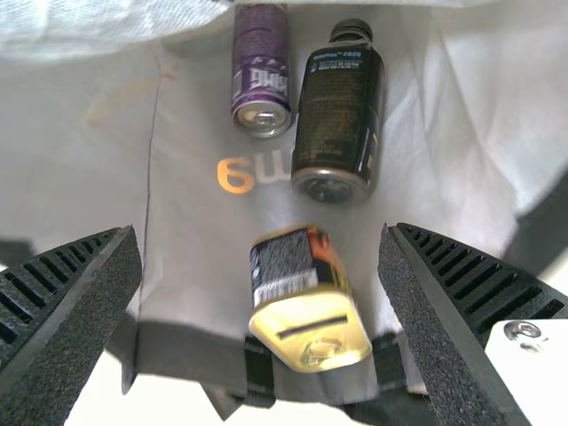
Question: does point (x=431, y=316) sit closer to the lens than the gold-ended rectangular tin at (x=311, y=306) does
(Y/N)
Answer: Y

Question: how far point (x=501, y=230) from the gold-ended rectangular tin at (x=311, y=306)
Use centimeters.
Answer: 17.2

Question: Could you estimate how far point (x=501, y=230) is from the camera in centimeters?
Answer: 25.9

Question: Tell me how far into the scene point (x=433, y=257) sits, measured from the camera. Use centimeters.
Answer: 9.3

